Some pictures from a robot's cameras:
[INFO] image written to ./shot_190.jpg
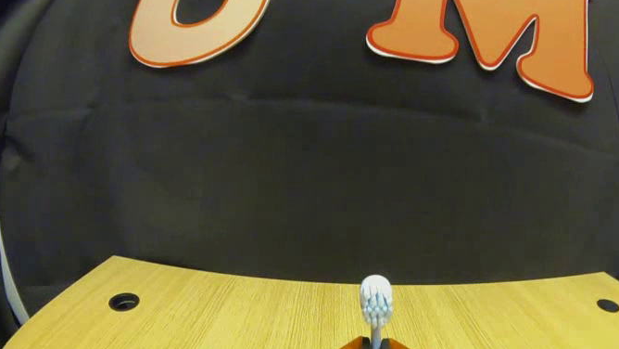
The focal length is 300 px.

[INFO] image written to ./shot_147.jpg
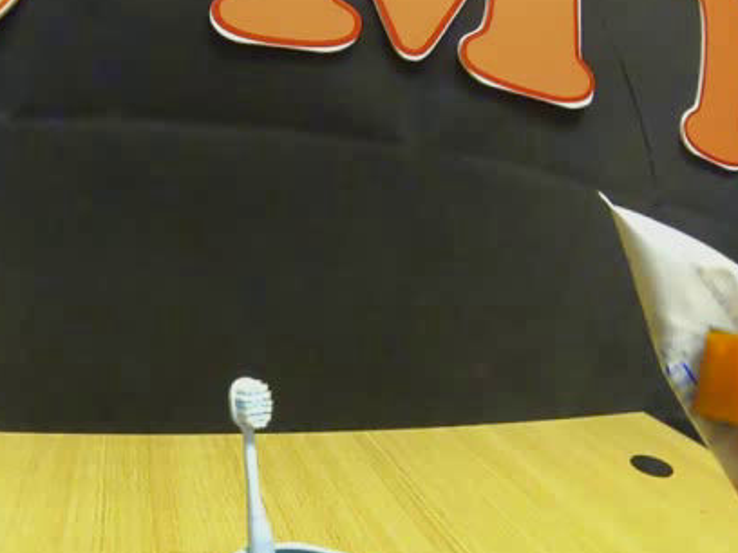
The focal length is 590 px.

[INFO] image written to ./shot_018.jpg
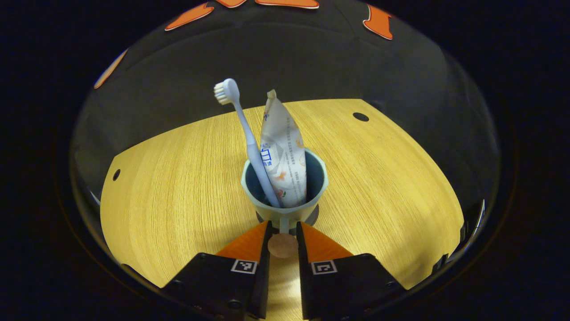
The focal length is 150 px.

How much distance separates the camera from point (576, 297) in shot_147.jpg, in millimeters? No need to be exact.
716 mm
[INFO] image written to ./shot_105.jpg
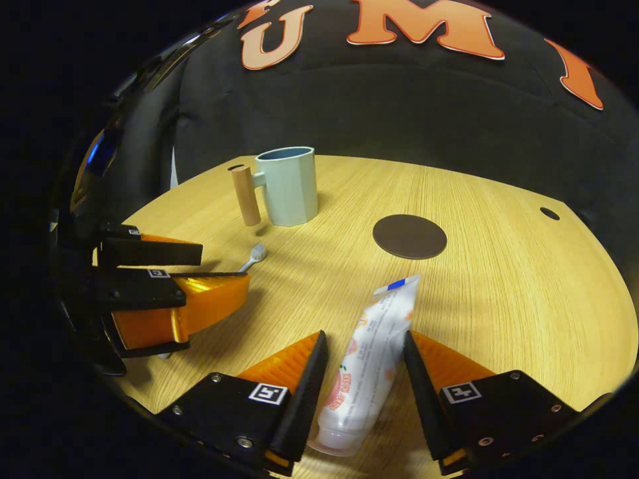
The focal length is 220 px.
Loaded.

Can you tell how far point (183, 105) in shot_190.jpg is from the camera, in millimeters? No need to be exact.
459 mm
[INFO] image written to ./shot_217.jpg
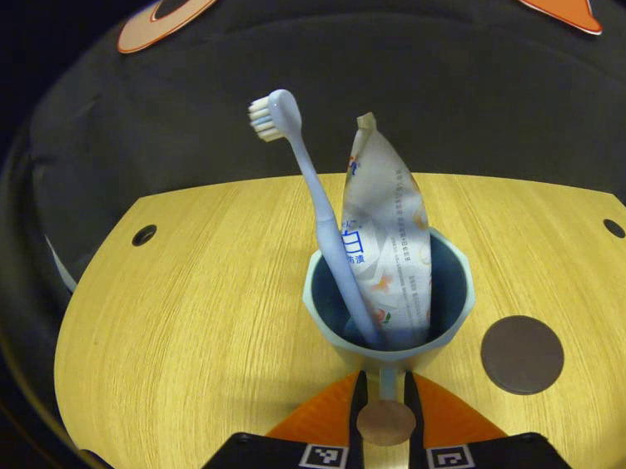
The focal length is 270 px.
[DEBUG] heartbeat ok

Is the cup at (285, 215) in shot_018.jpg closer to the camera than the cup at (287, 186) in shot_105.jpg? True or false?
true
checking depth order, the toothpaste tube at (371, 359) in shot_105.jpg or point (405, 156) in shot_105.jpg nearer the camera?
the toothpaste tube at (371, 359) in shot_105.jpg
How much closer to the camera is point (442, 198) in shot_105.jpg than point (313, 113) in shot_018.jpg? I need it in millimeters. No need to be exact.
105 mm
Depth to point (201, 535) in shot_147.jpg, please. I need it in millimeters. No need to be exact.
392 mm
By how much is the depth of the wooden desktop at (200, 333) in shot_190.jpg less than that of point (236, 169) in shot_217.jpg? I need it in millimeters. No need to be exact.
104 mm
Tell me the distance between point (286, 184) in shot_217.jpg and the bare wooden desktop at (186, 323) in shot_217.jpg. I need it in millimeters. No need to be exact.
287 mm
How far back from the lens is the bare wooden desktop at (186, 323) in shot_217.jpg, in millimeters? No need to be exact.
245 mm
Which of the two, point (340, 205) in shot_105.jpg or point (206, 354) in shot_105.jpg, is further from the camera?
point (340, 205) in shot_105.jpg
